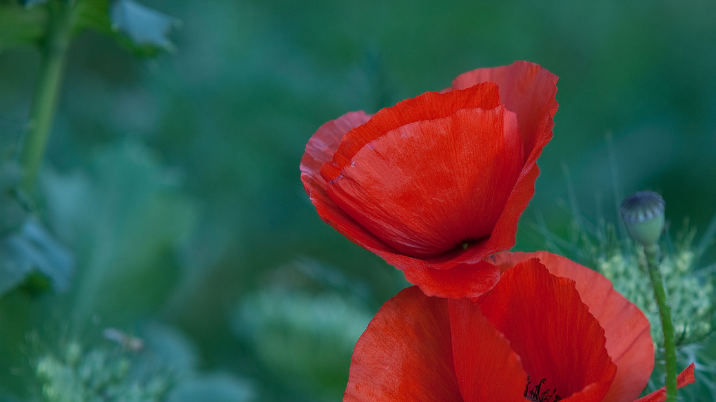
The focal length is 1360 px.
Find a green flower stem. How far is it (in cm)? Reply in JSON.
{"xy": [45, 93], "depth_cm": 36.2}
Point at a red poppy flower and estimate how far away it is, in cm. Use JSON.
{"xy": [497, 378], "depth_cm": 25.0}
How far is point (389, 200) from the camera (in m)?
0.266
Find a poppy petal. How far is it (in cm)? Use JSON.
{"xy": [408, 397], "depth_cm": 26.9}
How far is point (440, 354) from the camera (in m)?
0.277
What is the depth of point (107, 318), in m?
0.425
